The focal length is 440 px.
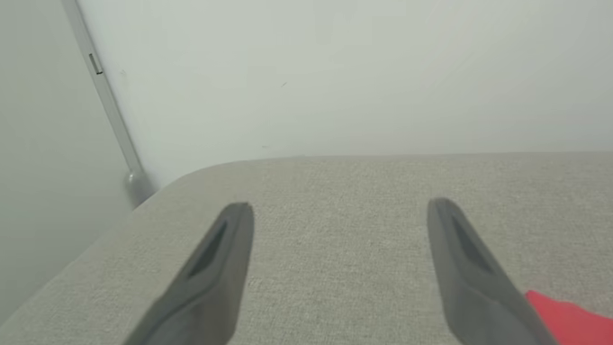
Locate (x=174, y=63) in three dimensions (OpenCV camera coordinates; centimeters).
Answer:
(-22.6, -18.9, 79.9)

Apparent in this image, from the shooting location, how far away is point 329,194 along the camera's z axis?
0.45m

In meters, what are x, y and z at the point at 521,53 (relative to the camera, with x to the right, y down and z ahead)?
(0.299, -0.167, 0.581)

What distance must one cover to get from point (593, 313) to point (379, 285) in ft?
0.45

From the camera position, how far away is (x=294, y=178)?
0.50 metres

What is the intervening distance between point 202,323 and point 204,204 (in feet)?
1.36

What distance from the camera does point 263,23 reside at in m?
0.70

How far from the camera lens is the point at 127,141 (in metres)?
0.91

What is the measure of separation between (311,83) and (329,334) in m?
0.51

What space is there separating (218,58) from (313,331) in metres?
0.58

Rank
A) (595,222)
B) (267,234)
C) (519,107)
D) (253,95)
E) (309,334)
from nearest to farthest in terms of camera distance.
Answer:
(309,334) < (595,222) < (267,234) < (519,107) < (253,95)

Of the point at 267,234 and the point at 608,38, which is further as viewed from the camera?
the point at 608,38

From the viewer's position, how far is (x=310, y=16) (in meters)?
0.67

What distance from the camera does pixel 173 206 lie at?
0.50 metres

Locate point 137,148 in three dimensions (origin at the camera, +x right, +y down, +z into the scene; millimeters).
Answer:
(-337, -49, 935)

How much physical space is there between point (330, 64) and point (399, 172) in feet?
0.96

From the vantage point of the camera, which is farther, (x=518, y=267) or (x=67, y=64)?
(x=67, y=64)

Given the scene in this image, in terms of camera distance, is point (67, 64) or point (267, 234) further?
point (67, 64)

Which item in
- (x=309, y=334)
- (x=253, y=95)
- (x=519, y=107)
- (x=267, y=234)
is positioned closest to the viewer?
(x=309, y=334)

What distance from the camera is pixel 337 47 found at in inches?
26.67

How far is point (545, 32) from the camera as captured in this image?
559 mm

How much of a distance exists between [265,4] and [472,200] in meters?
0.47

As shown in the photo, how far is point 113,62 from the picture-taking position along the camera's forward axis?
845 mm
